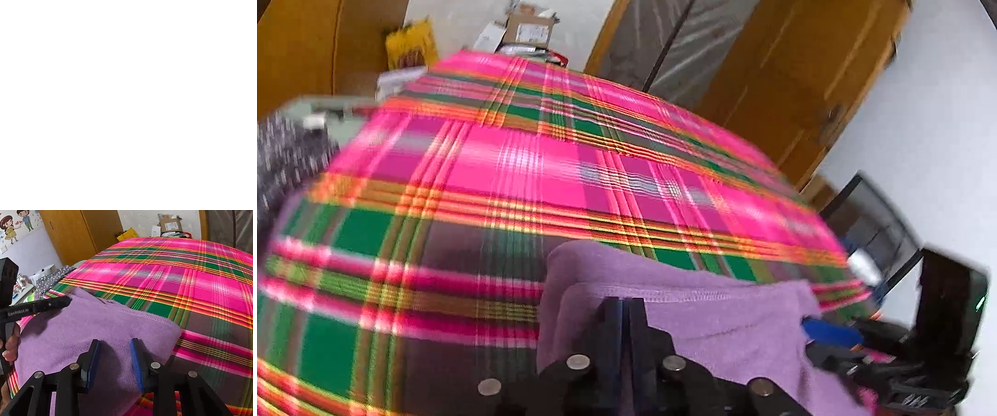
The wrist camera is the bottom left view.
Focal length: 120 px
Q1. whats closer to the camera point (210,317) or point (134,215)
[a] point (134,215) [b] point (210,317)
A1. [b] point (210,317)

Q2. Distance from point (126,359) to the purple garment @ (97,331)?
[a] 8.8cm [b] 2.8cm [c] 1.6cm [d] 5.0cm
A2. [d] 5.0cm

Q3. What's the z-distance of the purple garment @ (97,331) from the camera?
[a] 13.8cm [b] 6.4cm
A3. [a] 13.8cm

Q4. distance from camera to point (126,359)?
[a] 49.1cm [b] 23.0cm [c] 10.8cm
A4. [c] 10.8cm

Q5. Work out how far point (43,364) is from the camera's viewpoint.
[a] 11.5cm [b] 17.7cm [c] 27.2cm
A5. [a] 11.5cm

Q6. If I'm looking through this camera, how far away is point (46,221)?
[a] 10.7cm [b] 90.3cm [c] 21.7cm [d] 44.3cm
A6. [b] 90.3cm

Q7. Which has the larger depth value, point (184,241) or point (30,251)?
[a] point (30,251) [b] point (184,241)
A7. [a] point (30,251)

Q8. Please determine how far apart point (43,364) and point (184,241) are.
[a] 7.6cm [b] 29.0cm [c] 56.5cm [d] 14.9cm
A8. [c] 56.5cm

